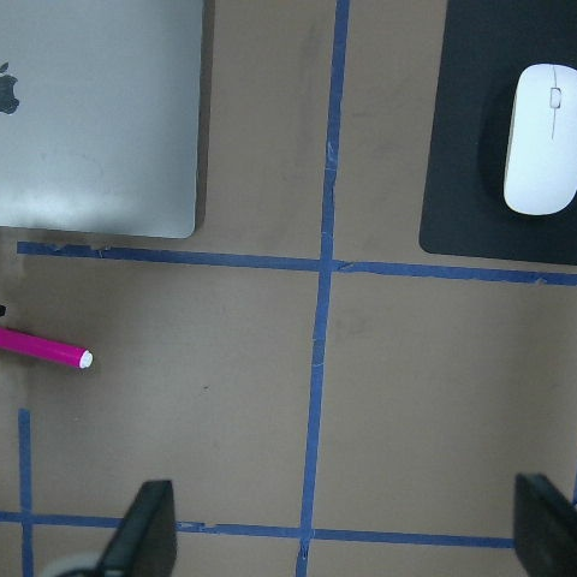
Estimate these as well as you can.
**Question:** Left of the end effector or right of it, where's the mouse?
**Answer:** Right.

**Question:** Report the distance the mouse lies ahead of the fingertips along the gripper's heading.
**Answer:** About 27.6 cm.

